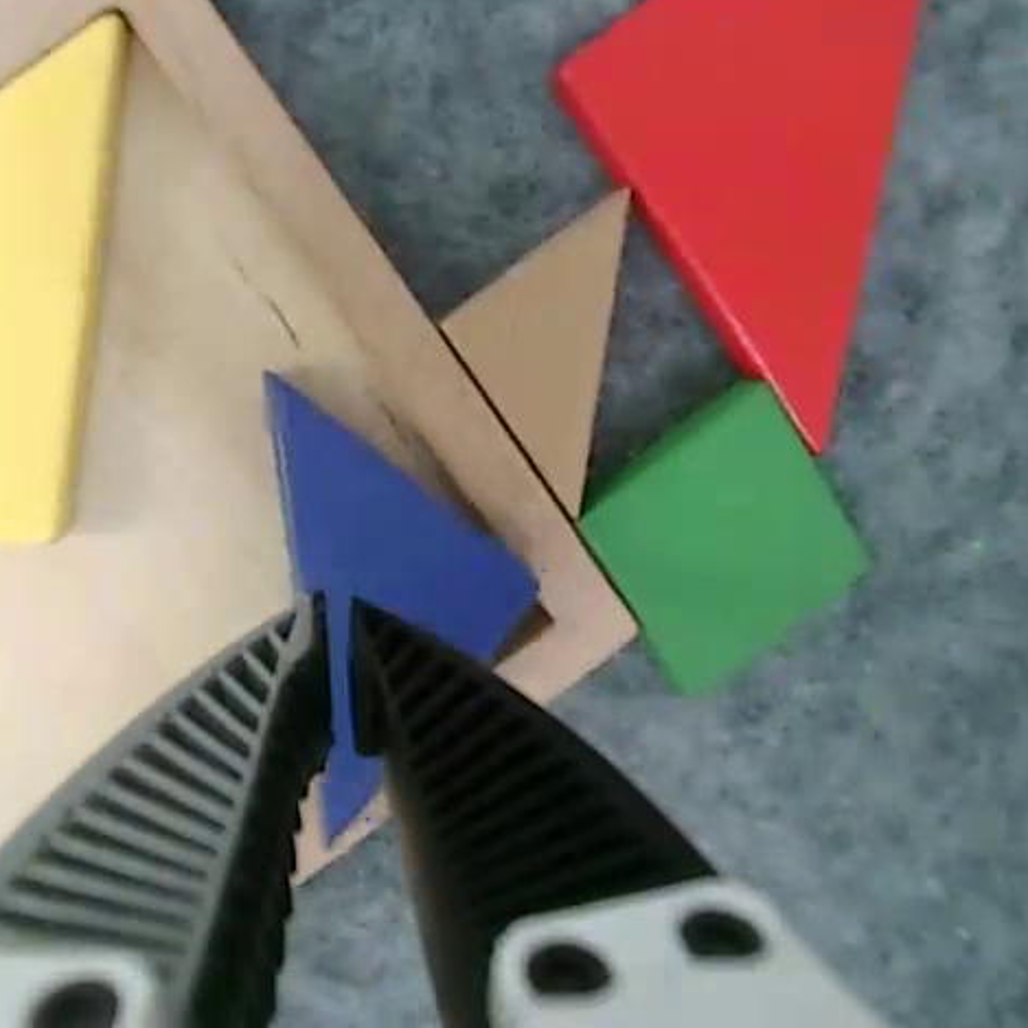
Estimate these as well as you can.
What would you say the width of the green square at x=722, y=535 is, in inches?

About 1.4 in

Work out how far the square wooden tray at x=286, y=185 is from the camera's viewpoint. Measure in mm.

About 144 mm

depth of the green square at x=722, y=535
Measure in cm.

About 15.5 cm

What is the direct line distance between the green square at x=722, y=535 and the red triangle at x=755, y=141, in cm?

About 5.8 cm

